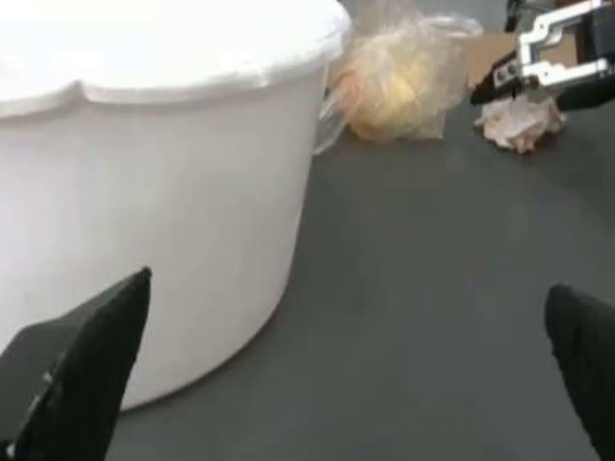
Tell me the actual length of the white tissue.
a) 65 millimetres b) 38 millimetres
a) 65 millimetres
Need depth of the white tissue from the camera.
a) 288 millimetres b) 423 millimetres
b) 423 millimetres
